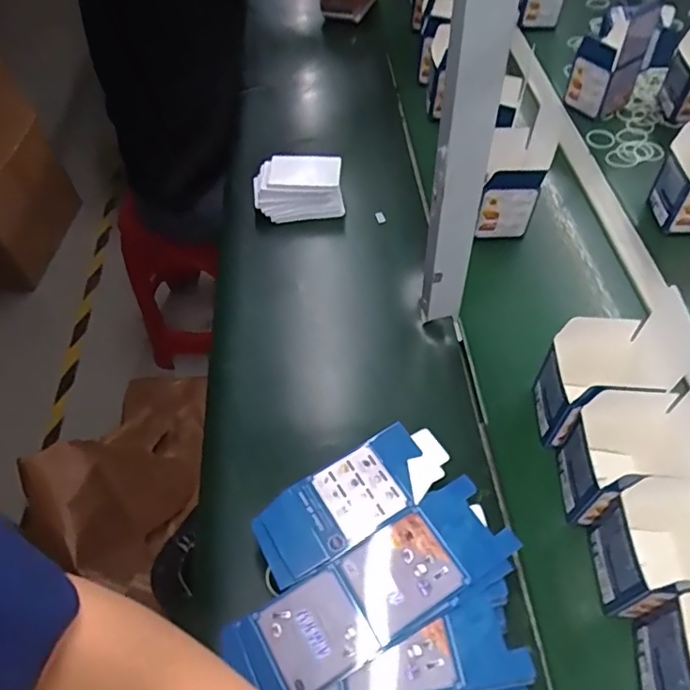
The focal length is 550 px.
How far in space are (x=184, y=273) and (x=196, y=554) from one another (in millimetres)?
809

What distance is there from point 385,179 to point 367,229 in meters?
0.09

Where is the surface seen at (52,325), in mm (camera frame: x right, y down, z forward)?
(-788, -52, 1493)

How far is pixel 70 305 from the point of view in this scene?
1.54 meters

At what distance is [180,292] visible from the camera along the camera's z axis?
1481 millimetres

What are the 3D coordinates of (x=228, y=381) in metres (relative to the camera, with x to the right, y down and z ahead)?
(-0.154, 0.048, 0.738)

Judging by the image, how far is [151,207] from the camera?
107.2 centimetres

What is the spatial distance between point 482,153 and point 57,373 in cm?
132.2

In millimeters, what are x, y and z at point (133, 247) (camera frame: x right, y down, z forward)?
(-491, -226, 1291)

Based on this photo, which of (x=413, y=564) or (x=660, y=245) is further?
(x=660, y=245)

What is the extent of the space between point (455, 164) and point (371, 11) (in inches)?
31.20

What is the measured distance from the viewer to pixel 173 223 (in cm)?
113.8

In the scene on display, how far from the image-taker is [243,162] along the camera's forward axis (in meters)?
0.94

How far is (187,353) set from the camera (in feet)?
4.78

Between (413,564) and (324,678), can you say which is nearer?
(324,678)

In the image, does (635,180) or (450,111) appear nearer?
(450,111)

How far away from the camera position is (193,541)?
74.8 centimetres

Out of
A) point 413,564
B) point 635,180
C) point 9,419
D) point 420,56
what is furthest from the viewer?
point 9,419

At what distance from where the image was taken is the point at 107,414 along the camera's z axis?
147.7 cm

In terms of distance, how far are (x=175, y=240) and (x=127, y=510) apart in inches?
23.65

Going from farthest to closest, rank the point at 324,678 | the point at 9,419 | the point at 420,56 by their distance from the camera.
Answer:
the point at 9,419
the point at 420,56
the point at 324,678

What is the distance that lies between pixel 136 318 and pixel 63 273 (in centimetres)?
27.4

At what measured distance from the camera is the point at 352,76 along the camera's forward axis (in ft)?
3.42
